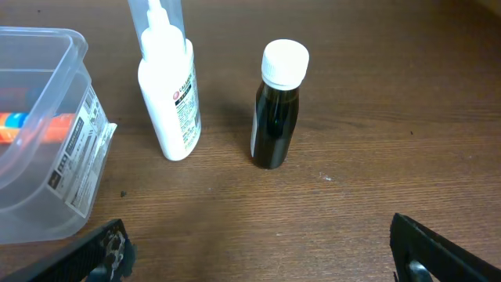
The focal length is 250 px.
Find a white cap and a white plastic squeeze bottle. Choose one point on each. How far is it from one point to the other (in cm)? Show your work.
White cap: pixel (285, 64), depth ≈ 16.1 cm
White plastic squeeze bottle: pixel (169, 102), depth ≈ 17.9 cm
Offset in the image plane ≈ 8.2 cm
Depth offset = 17.9 - 16.1 = 1.8 cm
Distance = √(offset in the image plane² + depth offset²) = √(8.2² + 1.8²) = 8.4 cm
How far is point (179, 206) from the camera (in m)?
0.213
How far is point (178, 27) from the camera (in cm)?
16.9
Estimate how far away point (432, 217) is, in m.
0.220
